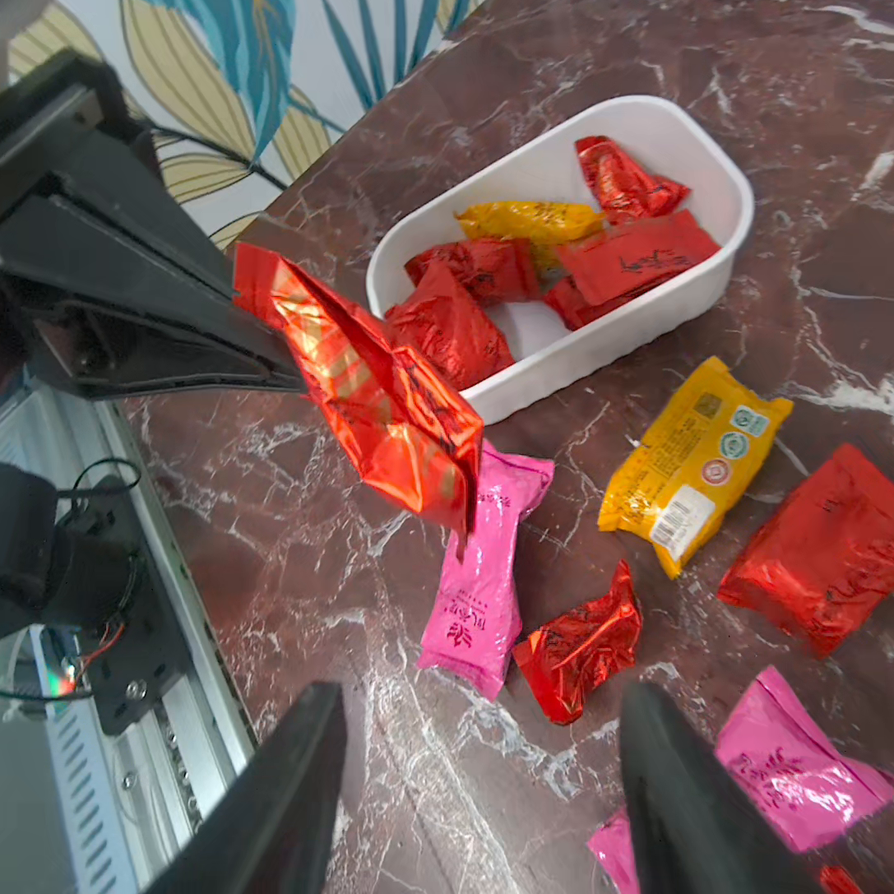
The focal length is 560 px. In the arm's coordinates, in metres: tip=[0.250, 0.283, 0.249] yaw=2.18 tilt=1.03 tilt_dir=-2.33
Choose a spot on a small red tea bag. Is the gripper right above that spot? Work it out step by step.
Small red tea bag: pixel (576, 652)
Spot straight below the gripper: (618, 737)
Gap right in the picture ~ -0.014 m
Gap up in the picture ~ 0.034 m
Picture right, in the arm's axes = (cos(yaw), sin(yaw)) = (cos(2.18), sin(2.18)) = (-0.572, 0.820)
Picture up, in the arm's axes = (-sin(yaw), cos(yaw)) = (-0.820, -0.572)
Move = gap right * picture right + gap up * picture up = -0.014 * (-0.572, 0.820) + 0.034 * (-0.820, -0.572) = (-0.020, -0.031) m
Goal = tip + move = (0.250, 0.283) + (-0.020, -0.031) = (0.230, 0.252) m
Distance to move = sqrt((-0.020)**2 + (-0.031)**2) = 0.037 m
Lined up (within 0.02 m)? 0.037 >= 0.02, so no
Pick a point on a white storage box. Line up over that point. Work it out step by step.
White storage box: pixel (647, 124)
Spot straight below the gripper: (618, 737)
Gap right in the picture ~ 0.067 m
Gap up in the picture ~ 0.351 m
Picture right, in the arm's axes = (cos(yaw), sin(yaw)) = (cos(2.18), sin(2.18)) = (-0.572, 0.820)
Picture up, in the arm's axes = (-sin(yaw), cos(yaw)) = (-0.820, -0.572)
Move = gap right * picture right + gap up * picture up = 0.067 * (-0.572, 0.820) + 0.351 * (-0.820, -0.572) = (-0.326, -0.146) m
Goal = tip + move = (0.250, 0.283) + (-0.326, -0.146) = (-0.076, 0.137) m
Distance to move = sqrt((-0.326)**2 + (-0.146)**2) = 0.357 m
Lined up before moving (within 0.02 m)? 0.357 >= 0.02, so no
